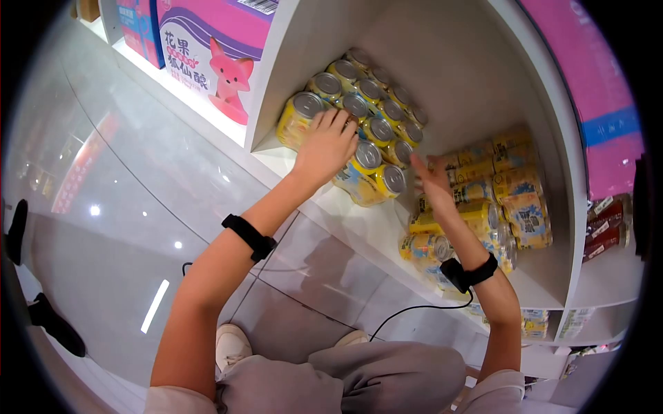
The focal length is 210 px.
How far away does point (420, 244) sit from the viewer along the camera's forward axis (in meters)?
0.429

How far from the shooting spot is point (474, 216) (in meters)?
0.339

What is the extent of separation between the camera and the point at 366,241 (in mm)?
468

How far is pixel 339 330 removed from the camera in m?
0.533

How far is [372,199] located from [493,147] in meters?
0.344

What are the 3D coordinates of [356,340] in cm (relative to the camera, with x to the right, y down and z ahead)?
(8.4, 36.6, 50.0)

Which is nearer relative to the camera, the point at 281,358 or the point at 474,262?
the point at 474,262

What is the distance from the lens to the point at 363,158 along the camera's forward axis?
0.345m

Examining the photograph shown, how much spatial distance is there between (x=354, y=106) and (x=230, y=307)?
19.96 inches

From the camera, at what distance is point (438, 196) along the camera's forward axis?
0.928 feet

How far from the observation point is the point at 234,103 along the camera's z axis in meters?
0.315

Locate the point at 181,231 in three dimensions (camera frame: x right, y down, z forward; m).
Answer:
(-0.349, 0.056, 0.424)

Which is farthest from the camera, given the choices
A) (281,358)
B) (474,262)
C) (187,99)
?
(281,358)

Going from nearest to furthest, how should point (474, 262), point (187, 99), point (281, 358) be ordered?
point (474, 262)
point (187, 99)
point (281, 358)

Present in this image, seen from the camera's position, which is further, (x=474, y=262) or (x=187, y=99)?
(x=187, y=99)

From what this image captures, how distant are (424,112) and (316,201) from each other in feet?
1.164

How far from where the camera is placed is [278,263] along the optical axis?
489 millimetres

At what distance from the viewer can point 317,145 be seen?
0.995 ft

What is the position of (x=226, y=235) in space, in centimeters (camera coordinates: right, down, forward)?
(-12.0, 3.2, 23.4)

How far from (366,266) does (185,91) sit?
645 millimetres

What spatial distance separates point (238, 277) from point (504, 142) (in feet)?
1.903

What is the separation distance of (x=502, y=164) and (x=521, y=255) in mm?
266
